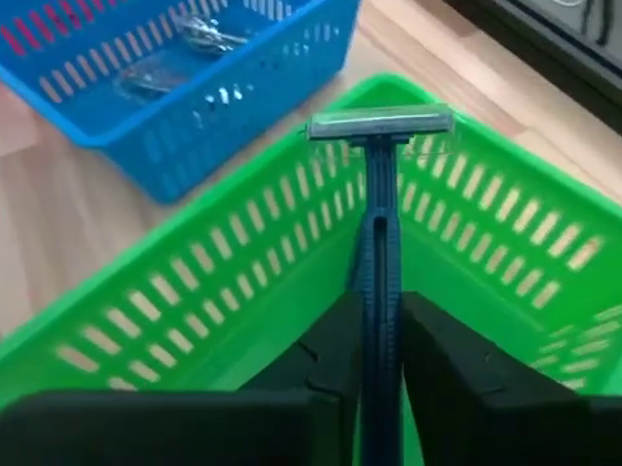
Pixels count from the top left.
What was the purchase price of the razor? The price of the razor cannot be determined from the photograph.
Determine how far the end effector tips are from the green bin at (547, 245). The fingertips are 2.6 inches from the green bin at (547, 245).
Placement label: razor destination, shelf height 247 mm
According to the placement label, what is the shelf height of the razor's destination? The label gives the shelf height as 247 mm.
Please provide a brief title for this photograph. Razor Held Above a Plastic Basket
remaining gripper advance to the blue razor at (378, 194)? 0.6 inches in the pointing direction.
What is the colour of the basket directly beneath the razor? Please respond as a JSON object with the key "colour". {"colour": "green"}
